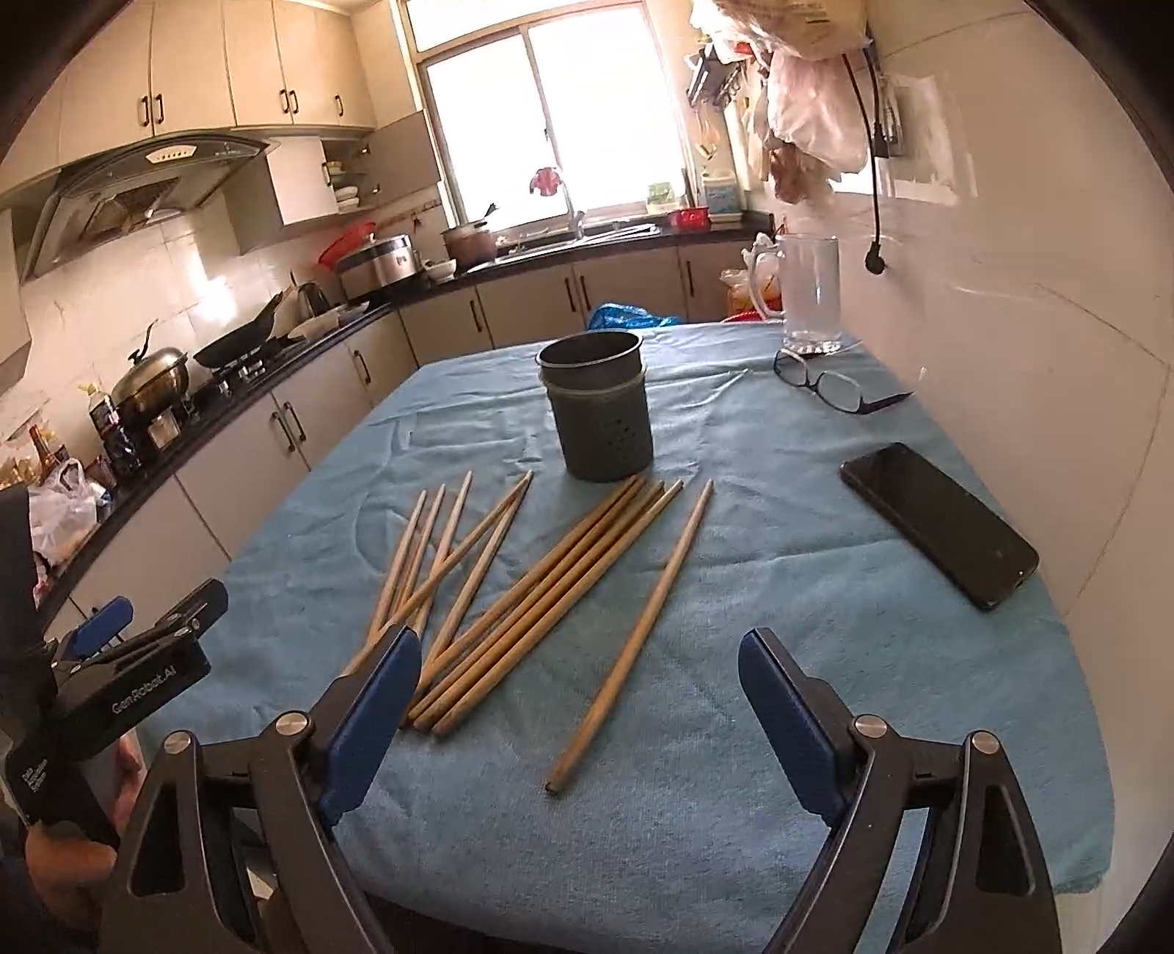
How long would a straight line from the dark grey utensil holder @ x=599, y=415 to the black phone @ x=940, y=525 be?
roughly 254 mm

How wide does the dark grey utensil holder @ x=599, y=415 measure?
roughly 72 mm

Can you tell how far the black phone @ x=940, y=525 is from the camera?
roughly 227 mm

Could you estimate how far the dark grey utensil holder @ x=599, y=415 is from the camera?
roughly 318 mm

